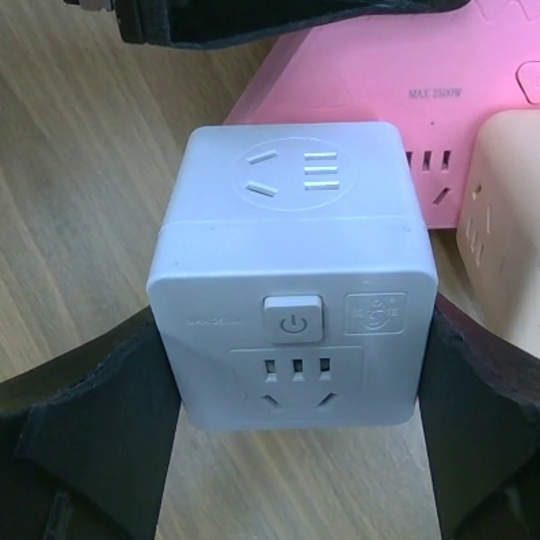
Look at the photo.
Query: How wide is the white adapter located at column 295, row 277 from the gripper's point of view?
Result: 5.6 cm
